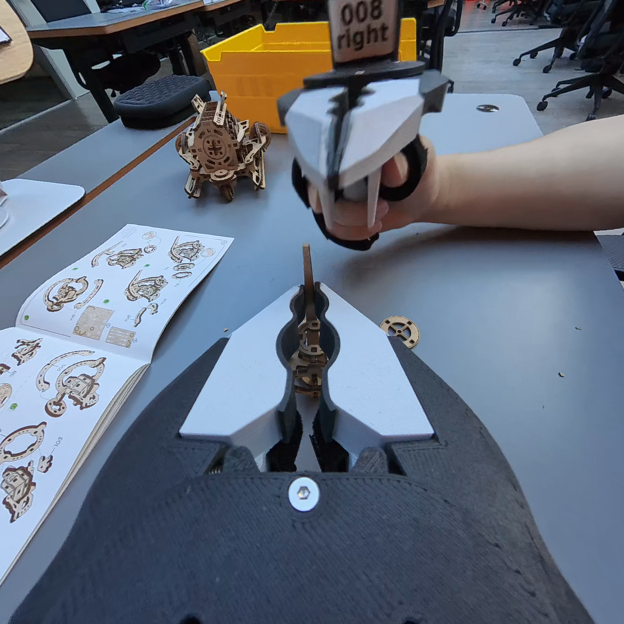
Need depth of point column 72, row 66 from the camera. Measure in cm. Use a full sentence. The camera sees point column 72, row 66 at a depth of 183.3 centimeters.
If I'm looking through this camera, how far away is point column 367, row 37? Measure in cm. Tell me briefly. Point column 367, row 37 is at a depth of 16.8 centimeters.
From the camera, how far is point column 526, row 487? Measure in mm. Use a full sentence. In this image, the depth of point column 526, row 487 is roughly 142 millimeters.
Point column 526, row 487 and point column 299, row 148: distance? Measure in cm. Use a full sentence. The vector from point column 526, row 487 to point column 299, row 148 has a length of 20.4 centimeters.
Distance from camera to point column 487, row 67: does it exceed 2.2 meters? Yes.
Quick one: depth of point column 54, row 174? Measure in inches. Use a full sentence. The camera is separated from point column 54, row 174 by 15.8 inches.
